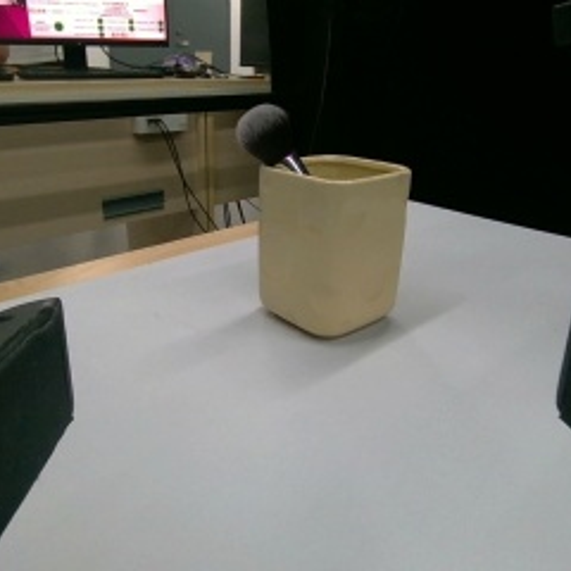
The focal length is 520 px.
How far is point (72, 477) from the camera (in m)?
0.23
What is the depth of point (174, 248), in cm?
57.8
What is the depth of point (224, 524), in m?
0.21
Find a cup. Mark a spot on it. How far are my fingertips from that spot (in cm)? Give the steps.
Where the fingertips would meet: at (301, 320), depth ≈ 11.4 cm
Cup: at (331, 210), depth ≈ 31.0 cm
Forward = object depth − fingertip depth = 31.0 − 11.4 = 19.6 cm
Right of the fingertips ≈ 3.5 cm
Down from the fingertips ≈ -5.3 cm
Straight-line distance = √(forward² + right² + down²) = √(19.6² + 3.5² + (-5.3)²) = 20.6 cm
